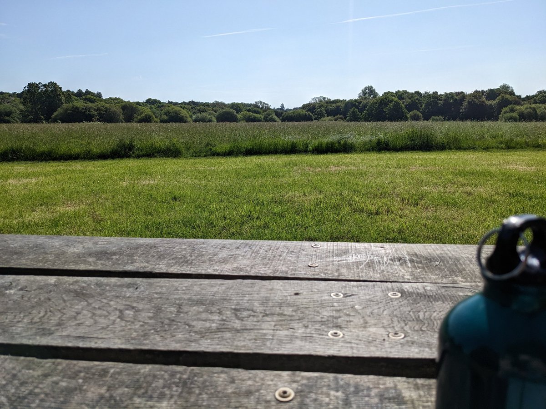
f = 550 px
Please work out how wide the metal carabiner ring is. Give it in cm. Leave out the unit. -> 3.0
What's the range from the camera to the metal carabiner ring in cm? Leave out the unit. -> 33.6
